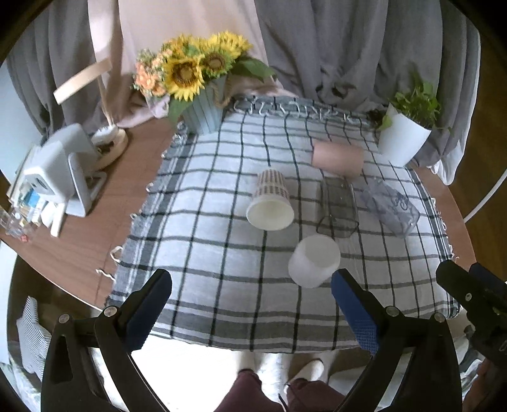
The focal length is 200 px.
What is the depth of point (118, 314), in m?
0.06
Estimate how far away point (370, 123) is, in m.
0.50
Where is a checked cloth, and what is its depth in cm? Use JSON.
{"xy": [234, 296], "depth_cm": 26.3}
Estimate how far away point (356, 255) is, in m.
0.29
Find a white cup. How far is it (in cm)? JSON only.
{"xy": [316, 258], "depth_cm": 23.1}
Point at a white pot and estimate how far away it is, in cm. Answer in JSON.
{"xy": [402, 139], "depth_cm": 36.2}
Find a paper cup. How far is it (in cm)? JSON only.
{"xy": [270, 210], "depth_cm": 29.2}
